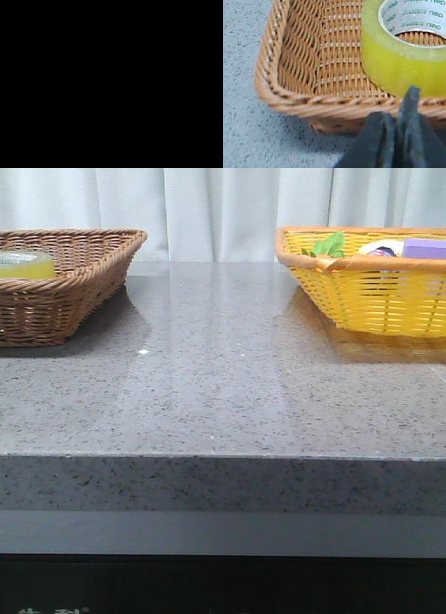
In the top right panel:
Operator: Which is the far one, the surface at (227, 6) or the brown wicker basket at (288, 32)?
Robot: The surface at (227, 6)
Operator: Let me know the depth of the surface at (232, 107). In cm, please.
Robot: 37.5 centimeters
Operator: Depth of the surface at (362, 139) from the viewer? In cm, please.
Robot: 10.3 centimeters
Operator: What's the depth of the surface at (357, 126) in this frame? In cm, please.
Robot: 33.4 centimeters
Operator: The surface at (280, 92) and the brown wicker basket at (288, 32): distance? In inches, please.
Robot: 3.3 inches
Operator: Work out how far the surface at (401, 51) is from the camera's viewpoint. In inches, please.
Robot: 12.6 inches
